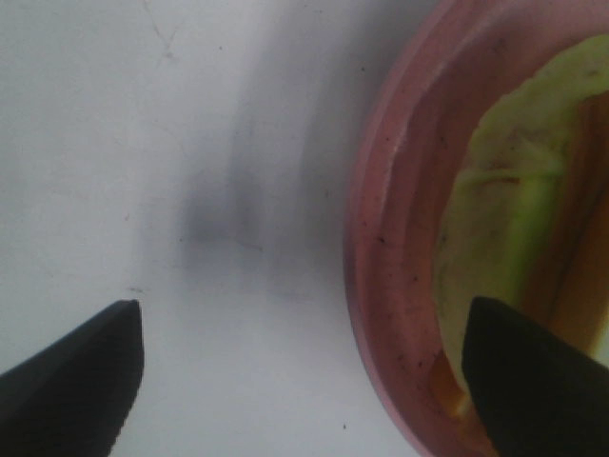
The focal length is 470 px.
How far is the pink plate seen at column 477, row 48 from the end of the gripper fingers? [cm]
about 10.9cm
